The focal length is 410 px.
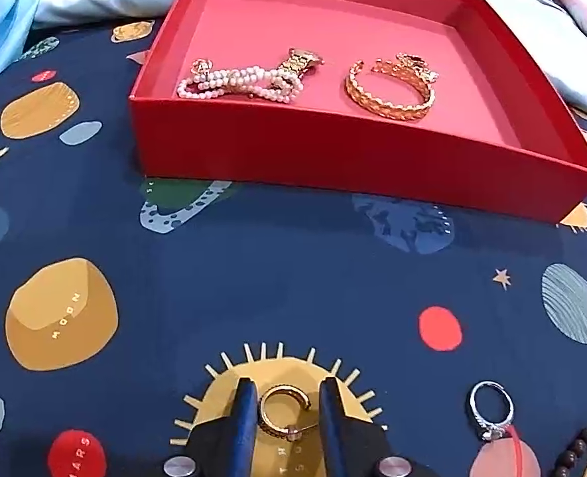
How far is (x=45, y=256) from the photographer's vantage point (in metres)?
0.145

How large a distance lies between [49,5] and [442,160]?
0.367 metres

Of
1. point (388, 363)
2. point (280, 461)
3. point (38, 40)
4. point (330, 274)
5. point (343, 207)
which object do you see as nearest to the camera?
point (280, 461)

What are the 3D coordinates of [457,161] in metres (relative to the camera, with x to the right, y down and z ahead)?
(0.074, -0.036, 0.173)

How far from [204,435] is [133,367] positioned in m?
0.047

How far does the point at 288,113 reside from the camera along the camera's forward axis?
0.505 feet

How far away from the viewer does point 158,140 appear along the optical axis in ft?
0.537

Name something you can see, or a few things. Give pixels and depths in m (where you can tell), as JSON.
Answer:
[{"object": "gold bangle", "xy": [391, 87]}, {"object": "gold hoop earring", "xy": [283, 409]}, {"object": "silver ring", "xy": [491, 408]}, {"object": "red tray", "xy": [351, 154], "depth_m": 0.172}, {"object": "pearl bracelet", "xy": [246, 80]}, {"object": "dark blue planet-print cover", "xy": [220, 276], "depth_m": 0.151}]

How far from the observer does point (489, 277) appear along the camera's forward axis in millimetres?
171

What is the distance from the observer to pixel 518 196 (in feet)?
0.628

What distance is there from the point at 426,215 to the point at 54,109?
0.737ft

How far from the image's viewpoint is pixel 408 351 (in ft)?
0.468

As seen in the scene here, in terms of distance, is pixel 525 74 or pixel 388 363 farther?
pixel 525 74

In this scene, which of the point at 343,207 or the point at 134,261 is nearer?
the point at 134,261

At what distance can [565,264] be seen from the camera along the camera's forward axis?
18.9 cm

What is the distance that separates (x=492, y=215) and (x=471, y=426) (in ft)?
0.384

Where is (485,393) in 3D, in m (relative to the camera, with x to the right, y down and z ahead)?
(0.074, 0.057, 0.135)

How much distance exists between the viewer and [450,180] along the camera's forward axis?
18.3cm
